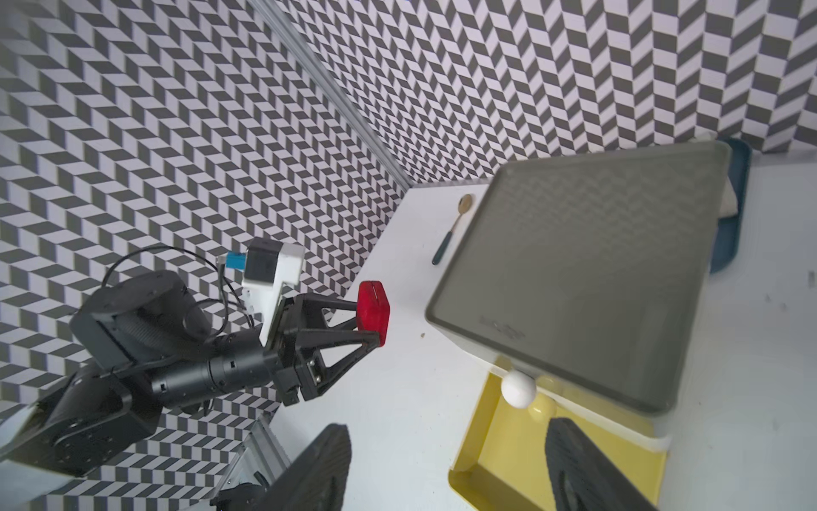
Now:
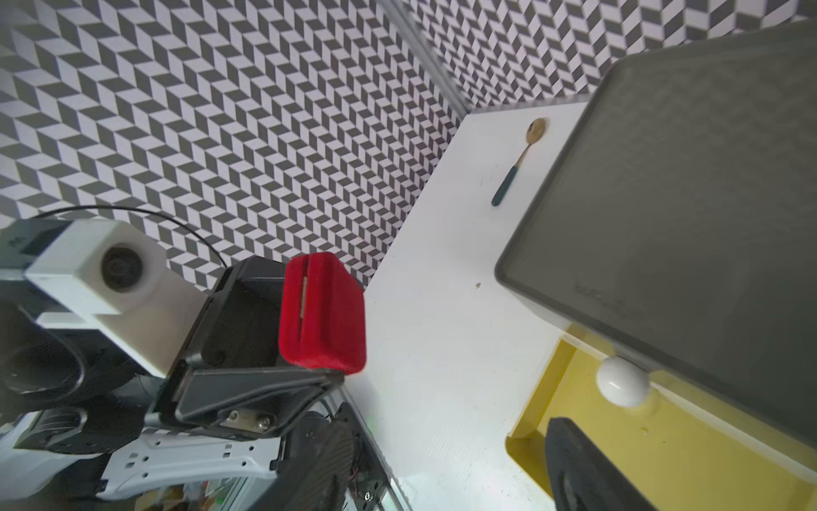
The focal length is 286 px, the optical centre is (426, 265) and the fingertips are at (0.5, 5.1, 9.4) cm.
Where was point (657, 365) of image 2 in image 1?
[539, 371]
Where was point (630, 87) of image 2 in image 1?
[512, 182]
